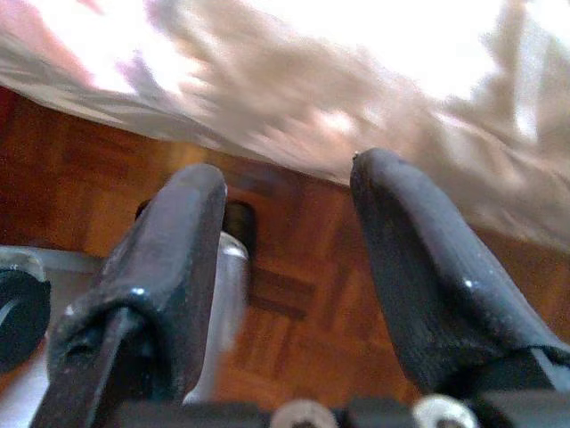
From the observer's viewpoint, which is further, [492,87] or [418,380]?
[492,87]

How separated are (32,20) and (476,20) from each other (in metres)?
0.25

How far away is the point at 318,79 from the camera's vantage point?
21.5 cm

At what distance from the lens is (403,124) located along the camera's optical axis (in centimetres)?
22.7

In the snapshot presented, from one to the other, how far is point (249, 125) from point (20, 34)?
0.14 m

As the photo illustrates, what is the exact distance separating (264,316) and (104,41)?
0.57m

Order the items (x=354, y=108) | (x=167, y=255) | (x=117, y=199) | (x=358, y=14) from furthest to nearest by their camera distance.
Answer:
1. (x=117, y=199)
2. (x=354, y=108)
3. (x=358, y=14)
4. (x=167, y=255)

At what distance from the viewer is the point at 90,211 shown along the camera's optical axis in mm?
677

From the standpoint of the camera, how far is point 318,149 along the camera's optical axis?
0.27 m

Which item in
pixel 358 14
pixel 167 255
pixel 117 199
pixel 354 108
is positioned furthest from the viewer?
pixel 117 199

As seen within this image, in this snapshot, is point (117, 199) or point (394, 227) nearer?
point (394, 227)

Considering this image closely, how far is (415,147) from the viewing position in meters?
0.24

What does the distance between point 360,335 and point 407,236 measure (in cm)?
68.1

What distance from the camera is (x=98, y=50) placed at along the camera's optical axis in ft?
0.72

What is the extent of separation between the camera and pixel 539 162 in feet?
0.76

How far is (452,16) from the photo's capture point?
0.19 m

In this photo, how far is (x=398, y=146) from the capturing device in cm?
24.1

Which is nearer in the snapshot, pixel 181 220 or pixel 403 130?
pixel 181 220

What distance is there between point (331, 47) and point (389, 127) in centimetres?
6.4

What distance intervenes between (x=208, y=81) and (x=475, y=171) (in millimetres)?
193

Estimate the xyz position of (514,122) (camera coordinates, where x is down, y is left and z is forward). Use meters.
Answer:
(-0.054, -0.143, 0.213)

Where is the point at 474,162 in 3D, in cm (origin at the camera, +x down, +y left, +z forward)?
(-3.3, -13.3, 24.0)

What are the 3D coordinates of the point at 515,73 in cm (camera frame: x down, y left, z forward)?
(-7.8, -13.5, 19.9)
